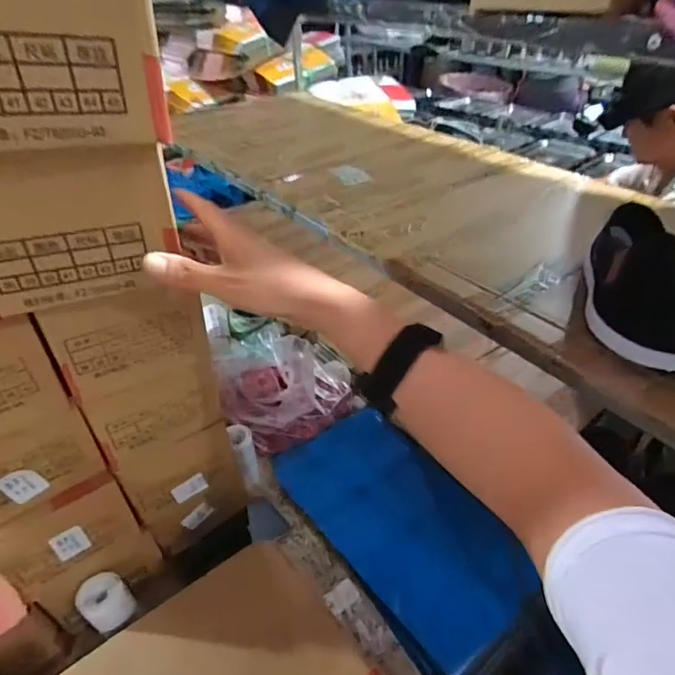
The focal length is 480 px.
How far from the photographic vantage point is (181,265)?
35.6 centimetres

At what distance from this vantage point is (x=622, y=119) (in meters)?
1.140

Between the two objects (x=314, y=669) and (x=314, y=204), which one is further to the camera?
(x=314, y=204)

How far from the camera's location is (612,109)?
1.159 metres

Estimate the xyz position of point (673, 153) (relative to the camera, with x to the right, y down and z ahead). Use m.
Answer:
(0.811, -0.431, 1.170)

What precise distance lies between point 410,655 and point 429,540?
148 millimetres

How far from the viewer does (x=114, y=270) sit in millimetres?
370

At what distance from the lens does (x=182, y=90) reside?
8.013 feet

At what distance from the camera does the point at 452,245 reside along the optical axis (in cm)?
73.7

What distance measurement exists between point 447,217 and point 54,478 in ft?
2.226

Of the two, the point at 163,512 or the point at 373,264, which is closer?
the point at 163,512

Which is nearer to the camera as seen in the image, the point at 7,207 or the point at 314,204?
the point at 7,207

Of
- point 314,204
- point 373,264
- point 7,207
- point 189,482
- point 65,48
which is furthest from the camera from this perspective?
point 314,204

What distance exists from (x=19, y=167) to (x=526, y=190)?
2.693 feet

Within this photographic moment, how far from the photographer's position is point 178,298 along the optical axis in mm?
442

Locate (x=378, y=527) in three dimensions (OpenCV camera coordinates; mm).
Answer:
(60, 280, 660)

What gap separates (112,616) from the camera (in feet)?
1.696

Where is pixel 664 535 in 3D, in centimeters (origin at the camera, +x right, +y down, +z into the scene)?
(17.0, 10.3, 22.6)

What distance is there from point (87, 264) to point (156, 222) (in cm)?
5.7

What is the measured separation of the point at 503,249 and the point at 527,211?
0.176 m

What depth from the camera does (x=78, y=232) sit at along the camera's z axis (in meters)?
0.349

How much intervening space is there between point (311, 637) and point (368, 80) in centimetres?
244.6

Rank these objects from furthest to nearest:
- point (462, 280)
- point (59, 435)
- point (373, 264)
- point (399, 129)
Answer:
point (399, 129), point (373, 264), point (462, 280), point (59, 435)
